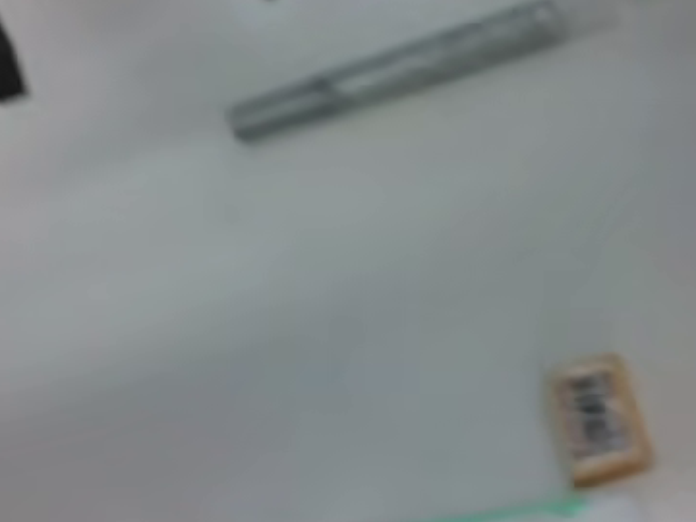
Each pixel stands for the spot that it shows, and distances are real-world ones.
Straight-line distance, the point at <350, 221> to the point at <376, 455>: 7.7 centimeters.
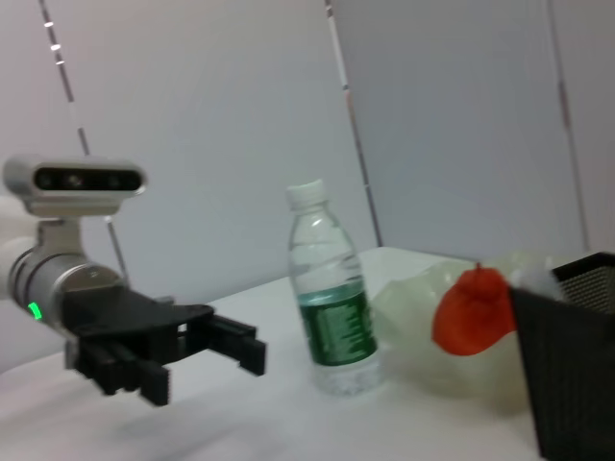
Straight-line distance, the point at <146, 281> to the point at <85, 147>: 20.8 centimeters.
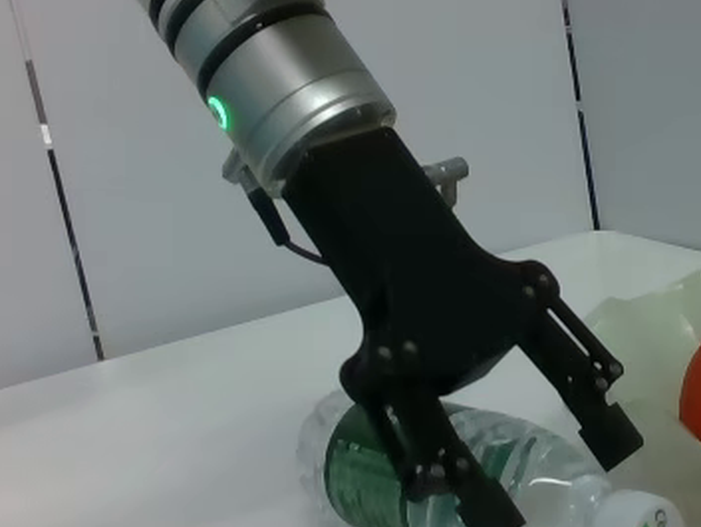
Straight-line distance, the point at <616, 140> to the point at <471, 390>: 34.4 centimeters.
